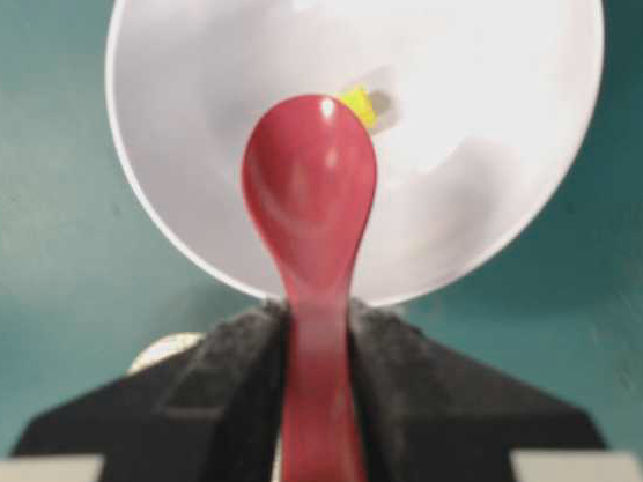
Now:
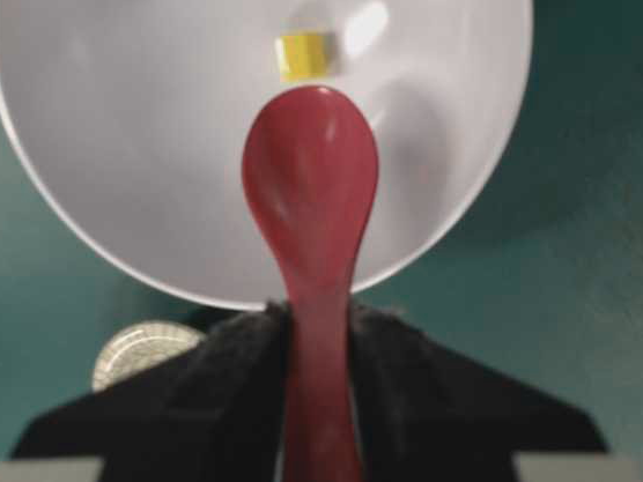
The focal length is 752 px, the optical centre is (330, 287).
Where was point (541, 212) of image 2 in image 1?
[589, 289]
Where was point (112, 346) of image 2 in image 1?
[149, 351]
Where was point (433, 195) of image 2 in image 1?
[485, 226]
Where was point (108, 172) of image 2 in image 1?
[188, 169]
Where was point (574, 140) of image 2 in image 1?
[628, 223]
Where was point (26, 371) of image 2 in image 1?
[60, 375]
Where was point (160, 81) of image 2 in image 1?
[251, 108]
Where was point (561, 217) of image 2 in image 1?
[608, 297]
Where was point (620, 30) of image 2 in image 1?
out of view
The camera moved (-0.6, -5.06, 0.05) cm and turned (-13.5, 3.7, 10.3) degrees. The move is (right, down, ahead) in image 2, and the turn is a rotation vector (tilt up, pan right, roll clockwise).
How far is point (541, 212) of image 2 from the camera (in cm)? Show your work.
In image 1: (589, 289)
Lens distortion: small
Without the rotation = (589, 289) rotated by (13.5, -3.7, -10.3) degrees = (524, 68)
Disparity in y = 68 - 212 = -144 px
Pixels from centre = 68 - 287 = -219 px
Depth = (focal length * move down - pixels from centre * move ahead) / disparity = (752 * (-5.06) - (-219) * 0.05) / (-144) = (-3805.12 - (-10.95)) / (-144) = -3794.17 / (-144) = 26.3 cm
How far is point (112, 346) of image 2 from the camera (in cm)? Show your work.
In image 1: (149, 351)
Lens distortion: small
Without the rotation = (149, 351) rotated by (13.5, -3.7, -10.3) degrees = (95, 210)
Disparity in y = 210 - 346 = -136 px
Pixels from centre = 210 - 287 = -77 px
Depth = (focal length * move down - pixels from centre * move ahead) / disparity = (752 * (-5.06) - (-77) * 0.05) / (-136) = (-3805.12 - (-3.85)) / (-136) = -3801.27 / (-136) = 28.0 cm
